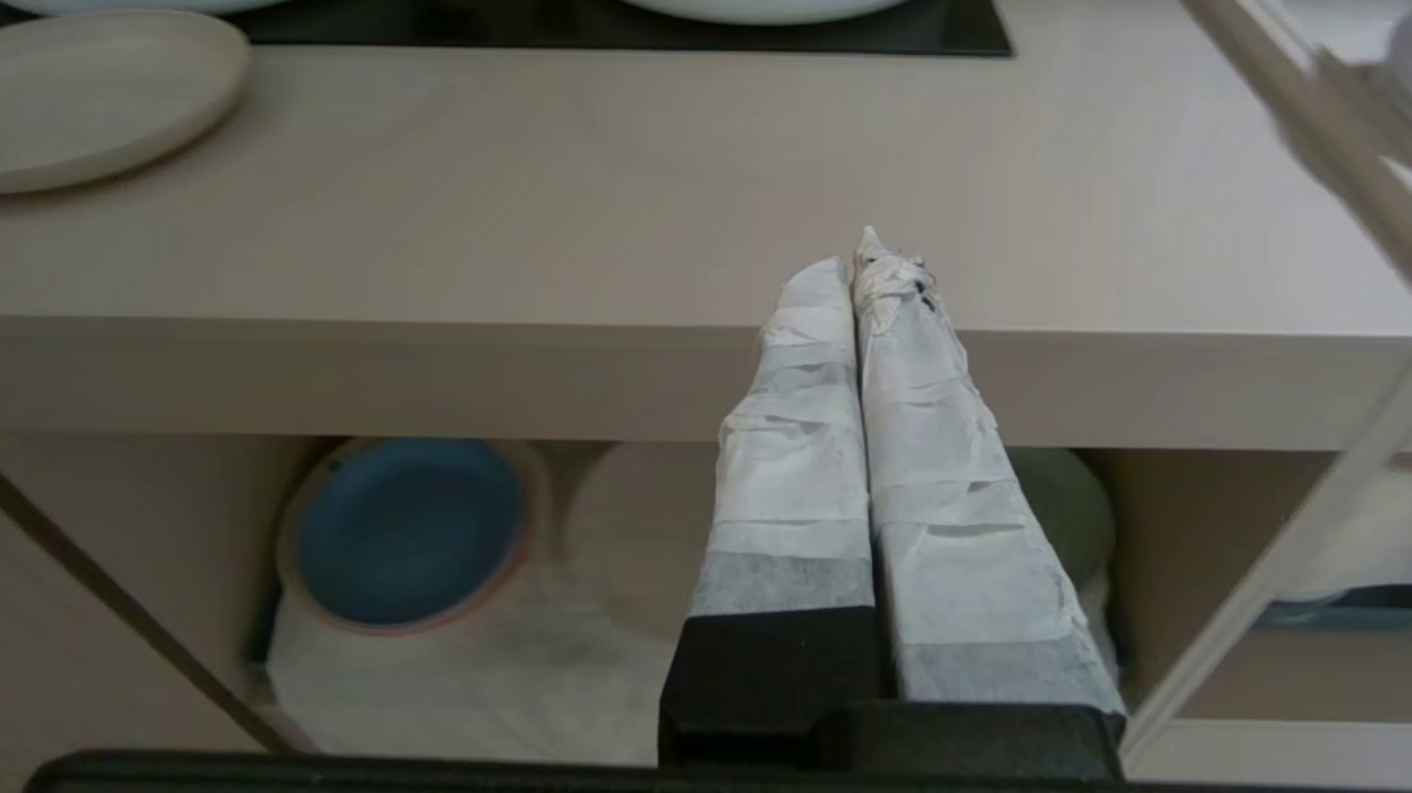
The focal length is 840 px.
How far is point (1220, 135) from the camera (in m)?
0.50
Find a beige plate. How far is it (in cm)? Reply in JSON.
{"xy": [80, 92], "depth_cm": 50.8}
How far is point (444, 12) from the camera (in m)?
0.60
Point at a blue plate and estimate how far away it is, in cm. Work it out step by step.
Position in the image: (414, 519)
Edge pixels: (298, 533), (523, 533)
Size in the image = 523 − 298 = 225 px
Physical size ≈ 19.4 cm
Distance from the camera = focal length × physical size / size in the image = 840 × 19.4 / 225 = 72.4 cm
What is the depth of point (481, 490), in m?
0.79
